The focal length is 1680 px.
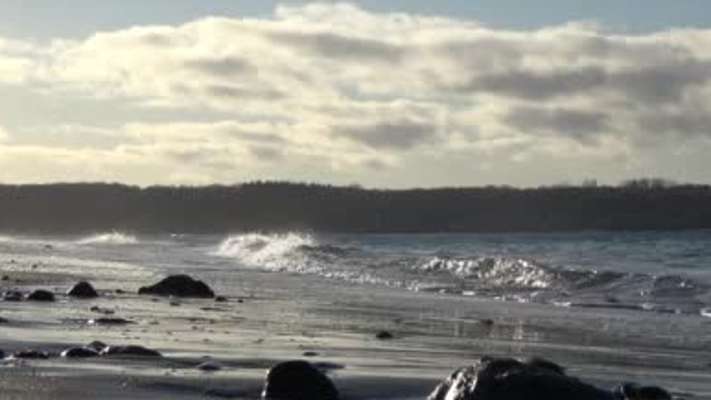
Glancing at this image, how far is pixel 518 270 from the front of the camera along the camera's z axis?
25.6 metres

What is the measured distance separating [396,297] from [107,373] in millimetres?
11393

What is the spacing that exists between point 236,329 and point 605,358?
7.90 feet

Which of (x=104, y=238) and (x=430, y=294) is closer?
(x=430, y=294)

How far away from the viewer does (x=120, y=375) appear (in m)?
6.86

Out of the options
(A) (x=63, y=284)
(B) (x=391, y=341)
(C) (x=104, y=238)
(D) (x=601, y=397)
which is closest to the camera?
(D) (x=601, y=397)

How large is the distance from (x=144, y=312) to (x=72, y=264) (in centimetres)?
1311

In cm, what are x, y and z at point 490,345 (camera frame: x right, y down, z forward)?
(86, 92, 1065)

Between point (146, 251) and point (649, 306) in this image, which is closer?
point (649, 306)

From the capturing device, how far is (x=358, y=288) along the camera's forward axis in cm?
2080

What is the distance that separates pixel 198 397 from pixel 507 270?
1987 centimetres

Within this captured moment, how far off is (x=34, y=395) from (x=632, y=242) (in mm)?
41148

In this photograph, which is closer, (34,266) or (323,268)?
(34,266)

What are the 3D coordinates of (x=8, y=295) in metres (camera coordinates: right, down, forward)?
(-2.69, 0.74, 13.01)

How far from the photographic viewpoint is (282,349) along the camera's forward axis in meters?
9.10

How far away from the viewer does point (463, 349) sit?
10.1 meters

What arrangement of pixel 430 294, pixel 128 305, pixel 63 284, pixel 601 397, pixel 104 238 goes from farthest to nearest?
1. pixel 104 238
2. pixel 430 294
3. pixel 63 284
4. pixel 128 305
5. pixel 601 397

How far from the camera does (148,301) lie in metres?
13.8

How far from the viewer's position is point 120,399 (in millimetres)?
5870

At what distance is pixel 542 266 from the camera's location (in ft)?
83.0

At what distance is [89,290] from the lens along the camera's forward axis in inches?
551

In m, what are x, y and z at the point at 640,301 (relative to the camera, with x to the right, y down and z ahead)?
(3.26, 1.16, 19.24)

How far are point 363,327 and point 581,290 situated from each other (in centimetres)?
1015
